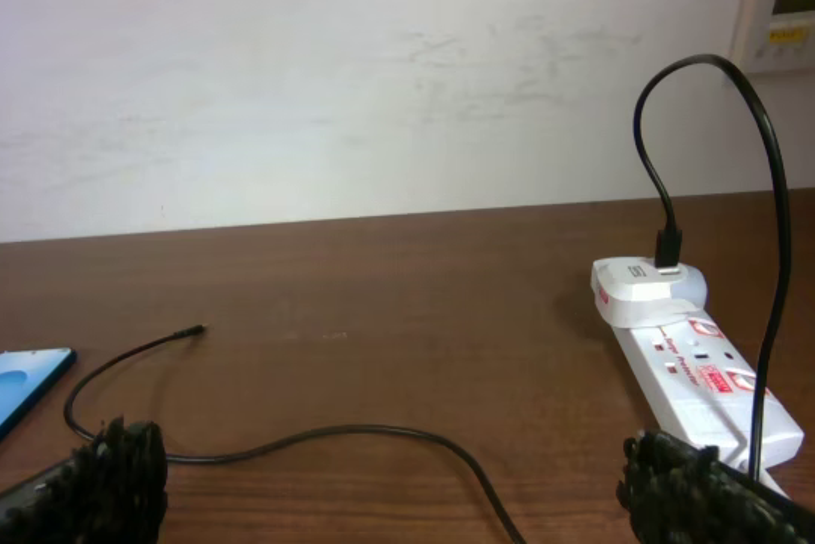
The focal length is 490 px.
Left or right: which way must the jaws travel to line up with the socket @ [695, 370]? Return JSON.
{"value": "right"}
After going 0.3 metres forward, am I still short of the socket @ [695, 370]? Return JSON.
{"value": false}
